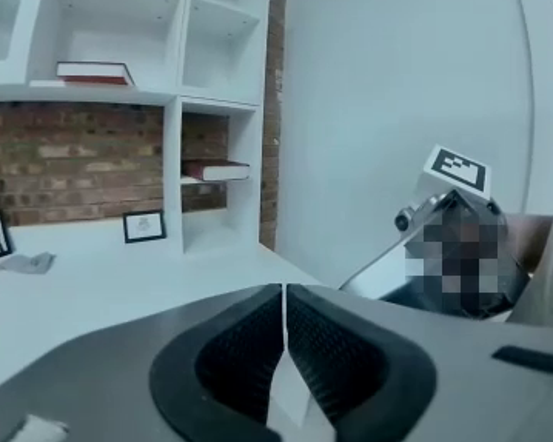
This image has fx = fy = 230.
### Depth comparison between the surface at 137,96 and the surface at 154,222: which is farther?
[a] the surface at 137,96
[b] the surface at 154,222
b

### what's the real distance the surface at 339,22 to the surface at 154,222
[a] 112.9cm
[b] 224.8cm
a

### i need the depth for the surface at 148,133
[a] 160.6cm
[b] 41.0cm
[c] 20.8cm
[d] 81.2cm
d

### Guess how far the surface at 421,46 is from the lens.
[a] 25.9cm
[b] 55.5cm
b

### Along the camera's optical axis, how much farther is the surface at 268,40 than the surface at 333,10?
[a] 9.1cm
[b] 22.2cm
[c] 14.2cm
b

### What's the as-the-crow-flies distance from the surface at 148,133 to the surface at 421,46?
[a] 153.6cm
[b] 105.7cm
b

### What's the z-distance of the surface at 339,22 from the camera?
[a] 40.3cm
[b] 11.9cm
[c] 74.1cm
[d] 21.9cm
c

